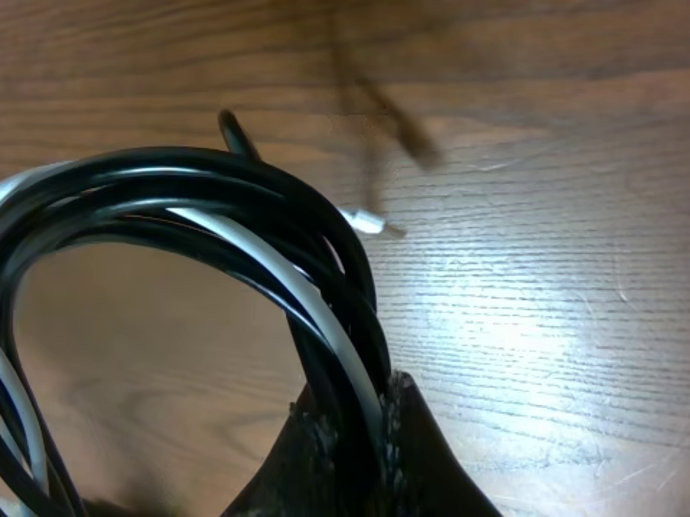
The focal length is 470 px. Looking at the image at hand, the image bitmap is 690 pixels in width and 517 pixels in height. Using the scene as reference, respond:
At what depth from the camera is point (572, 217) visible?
21.3 cm

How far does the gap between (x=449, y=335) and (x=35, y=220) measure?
0.218 m

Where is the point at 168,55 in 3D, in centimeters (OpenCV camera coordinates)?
(-10.1, -11.6, 26.6)

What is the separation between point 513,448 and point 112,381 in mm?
355

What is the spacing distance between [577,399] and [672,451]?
2.06 inches

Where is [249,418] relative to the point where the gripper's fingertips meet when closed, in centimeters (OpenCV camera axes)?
(-7.7, 9.4, 27.8)

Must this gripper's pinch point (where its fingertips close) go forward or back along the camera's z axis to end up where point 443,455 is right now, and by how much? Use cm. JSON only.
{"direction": "back", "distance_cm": 3.1}

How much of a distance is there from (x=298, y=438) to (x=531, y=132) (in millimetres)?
183

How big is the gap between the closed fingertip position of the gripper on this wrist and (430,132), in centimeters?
16.5

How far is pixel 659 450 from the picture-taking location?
9.51 inches

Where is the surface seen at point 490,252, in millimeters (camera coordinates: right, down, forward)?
(74, -3, 236)

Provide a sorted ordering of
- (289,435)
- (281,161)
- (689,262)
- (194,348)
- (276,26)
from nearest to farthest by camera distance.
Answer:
(289,435) → (689,262) → (276,26) → (281,161) → (194,348)

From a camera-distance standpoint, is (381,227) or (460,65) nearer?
(460,65)

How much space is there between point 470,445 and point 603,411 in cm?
8.3

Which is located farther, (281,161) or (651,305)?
(281,161)

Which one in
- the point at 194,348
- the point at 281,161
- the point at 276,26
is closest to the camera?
the point at 276,26

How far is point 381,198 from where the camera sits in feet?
0.815

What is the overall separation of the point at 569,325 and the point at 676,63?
0.124 m

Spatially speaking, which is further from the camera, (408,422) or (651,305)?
(651,305)

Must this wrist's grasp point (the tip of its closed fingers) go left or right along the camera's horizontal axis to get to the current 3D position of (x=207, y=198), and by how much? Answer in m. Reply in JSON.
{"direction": "left", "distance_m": 0.025}

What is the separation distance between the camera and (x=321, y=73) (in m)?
0.234

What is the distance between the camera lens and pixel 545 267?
0.747 ft

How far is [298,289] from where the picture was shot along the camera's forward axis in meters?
0.082

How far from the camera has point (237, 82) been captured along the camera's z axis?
0.255m

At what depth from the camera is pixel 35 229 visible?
0.303ft

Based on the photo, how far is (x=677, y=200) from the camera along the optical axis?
19.3 cm

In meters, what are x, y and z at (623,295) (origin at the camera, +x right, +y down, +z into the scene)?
(0.131, 0.017, 0.217)
